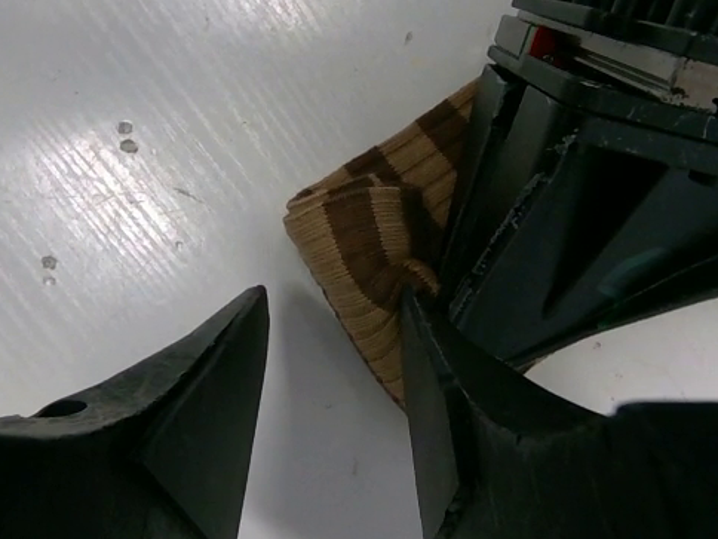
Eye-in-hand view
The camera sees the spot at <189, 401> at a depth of 8.5 centimetres.
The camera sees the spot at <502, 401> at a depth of 8.0 centimetres.
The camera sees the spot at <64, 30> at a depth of 15.3 centimetres.
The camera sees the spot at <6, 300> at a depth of 15.9 centimetres.
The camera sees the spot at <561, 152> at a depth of 10.4 centimetres.
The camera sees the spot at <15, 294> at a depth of 15.9 centimetres.
